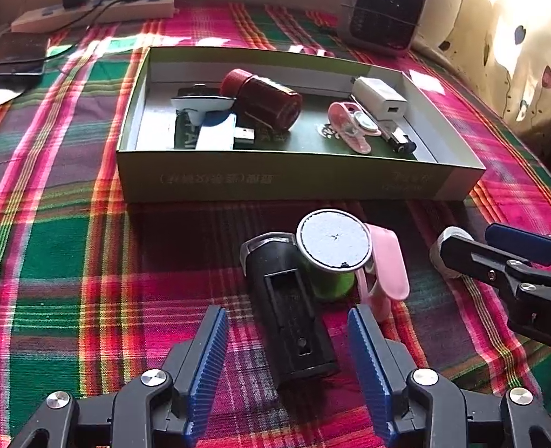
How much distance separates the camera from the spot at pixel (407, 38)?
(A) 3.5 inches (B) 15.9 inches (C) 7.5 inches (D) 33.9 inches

(B) 15.9 inches

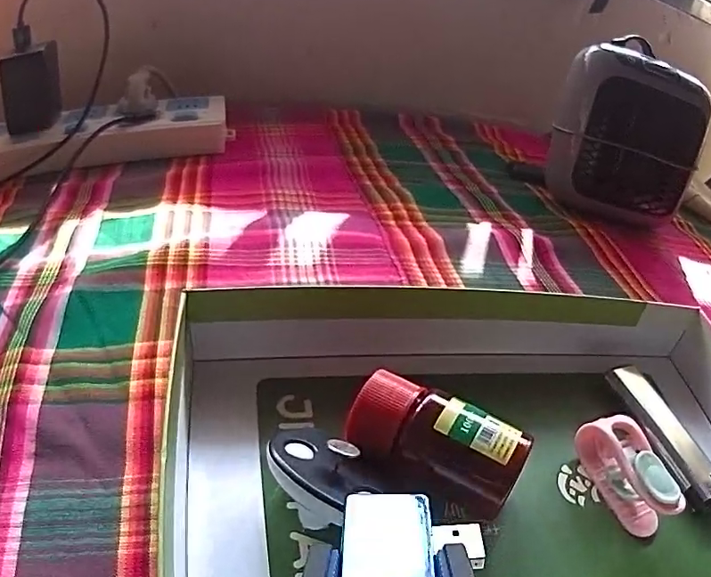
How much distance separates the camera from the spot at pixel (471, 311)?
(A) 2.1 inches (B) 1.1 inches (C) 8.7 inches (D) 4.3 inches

(C) 8.7 inches

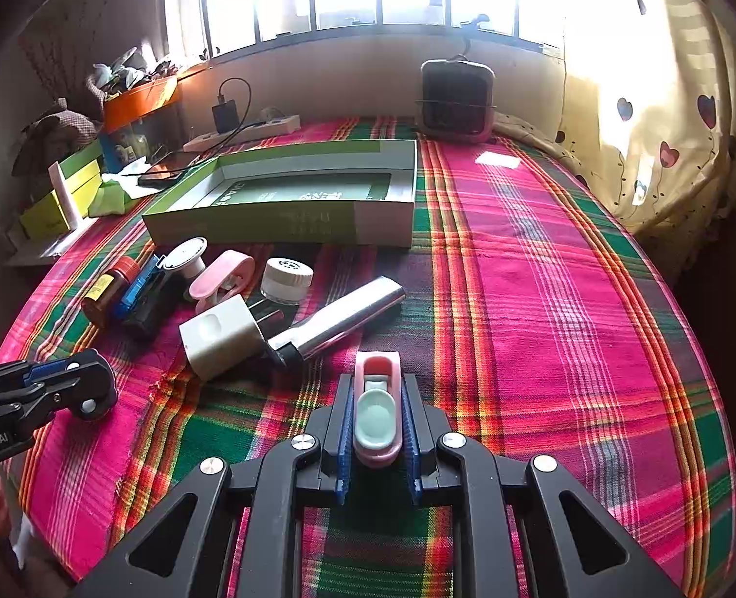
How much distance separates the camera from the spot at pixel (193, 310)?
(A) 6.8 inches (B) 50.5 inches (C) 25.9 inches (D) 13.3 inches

(A) 6.8 inches

